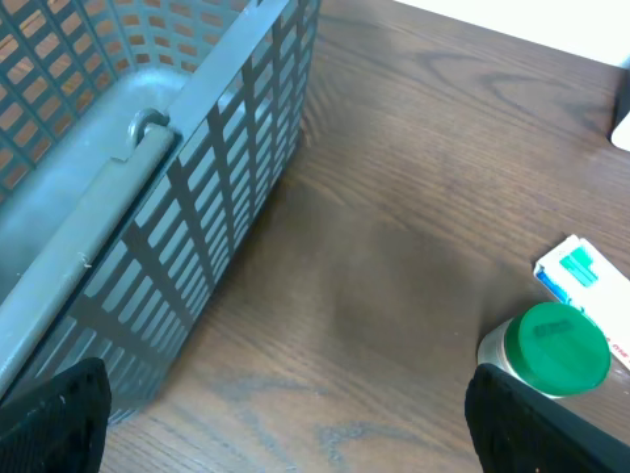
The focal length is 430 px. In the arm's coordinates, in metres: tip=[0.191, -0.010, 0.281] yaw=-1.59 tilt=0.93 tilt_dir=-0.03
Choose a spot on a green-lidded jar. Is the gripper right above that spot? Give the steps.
Green-lidded jar: at (546, 347)
Where the gripper would land: (281, 435)
Offset right in the image ≈ 0.191 m
Offset up in the image ≈ 0.056 m
Image right, in the arm's axes = (cos(yaw), sin(yaw)) = (cos(-1.59), sin(-1.59)) = (-0.019, -1.000)
Image up, in the arm's axes = (-sin(yaw), cos(yaw)) = (1.000, -0.019)
Move = offset right * image right + offset up * image up = 0.191 * (-0.019, -1.000) + 0.056 * (1.000, -0.019) = (0.052, -0.192) m
New position = tip + move = (0.191, -0.010) + (0.052, -0.192) = (0.243, -0.202) m
Distance to move = sqrt(0.052^2 + (-0.192)^2) = 0.199 m
Lined up (within 0.02 m)? 0.199 >= 0.02, so no
